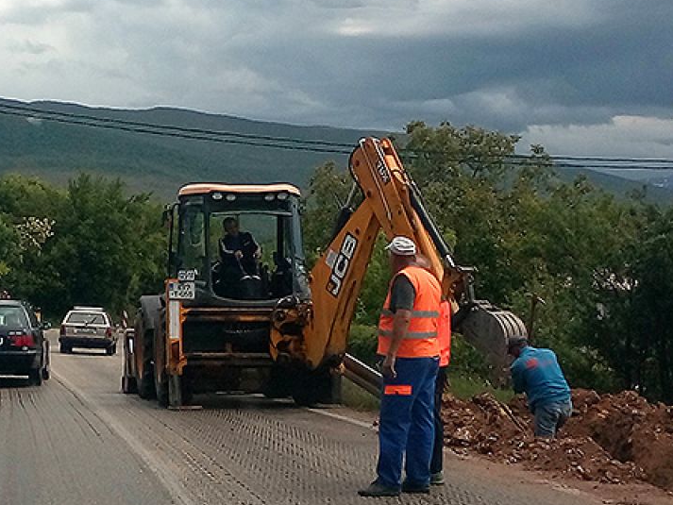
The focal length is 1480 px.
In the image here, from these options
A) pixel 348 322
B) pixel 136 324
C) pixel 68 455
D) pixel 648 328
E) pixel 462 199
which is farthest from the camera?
pixel 462 199

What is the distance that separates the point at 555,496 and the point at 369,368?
820 centimetres

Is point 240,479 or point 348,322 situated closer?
point 240,479

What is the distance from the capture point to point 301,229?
2114 cm

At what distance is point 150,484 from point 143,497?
763mm

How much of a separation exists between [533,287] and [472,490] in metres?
26.9

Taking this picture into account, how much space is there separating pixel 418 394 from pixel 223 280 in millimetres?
9950

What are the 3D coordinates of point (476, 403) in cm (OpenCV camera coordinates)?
(170, 184, 1796)

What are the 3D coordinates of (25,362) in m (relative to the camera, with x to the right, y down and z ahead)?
(-5.36, 1.91, 25.88)

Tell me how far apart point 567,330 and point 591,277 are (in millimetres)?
1307

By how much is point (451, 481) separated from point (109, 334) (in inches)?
1450

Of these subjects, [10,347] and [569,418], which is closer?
[569,418]

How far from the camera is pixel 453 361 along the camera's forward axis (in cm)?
3050

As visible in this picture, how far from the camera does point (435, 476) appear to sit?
11628 millimetres

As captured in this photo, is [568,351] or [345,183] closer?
[568,351]

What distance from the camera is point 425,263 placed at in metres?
12.8

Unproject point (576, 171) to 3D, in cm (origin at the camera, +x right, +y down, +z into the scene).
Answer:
(1208, -410, 7413)

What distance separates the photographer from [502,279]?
4921cm

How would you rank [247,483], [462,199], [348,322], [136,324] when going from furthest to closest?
1. [462,199]
2. [136,324]
3. [348,322]
4. [247,483]

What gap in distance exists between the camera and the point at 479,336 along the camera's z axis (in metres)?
15.2

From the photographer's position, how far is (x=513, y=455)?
1405 centimetres

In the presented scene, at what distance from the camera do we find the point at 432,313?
11.1 metres

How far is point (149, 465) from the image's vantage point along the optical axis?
13235 mm
